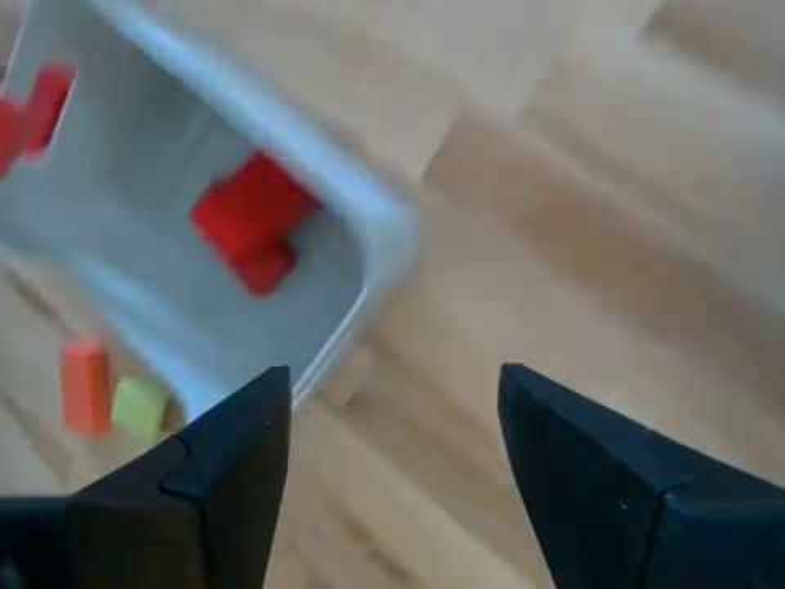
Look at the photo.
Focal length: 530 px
> Along the gripper's pointing direction, would the white bin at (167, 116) lie beyond a 10 centimeters advance?
Yes.
> Along the gripper's pointing direction, would the yellow-green block at (141, 401) lie beyond a 9 centimeters advance?
Yes.
> Along the gripper's pointing direction, would the orange block at (84, 354) lie beyond a 50 centimeters advance?
No.
> For alignment with the white bin, how should the TCP move sideways and vertically in the tool frame?
Left by 11.5 centimeters; up by 4.6 centimeters.
> Tell me the horizontal and vertical moves to align the end effector with the yellow-green block at (141, 401).
Left by 14.2 centimeters; down by 12.3 centimeters.
> Which side would I find the orange block at (84, 354) on relative to my fingers, left or right?
Left.
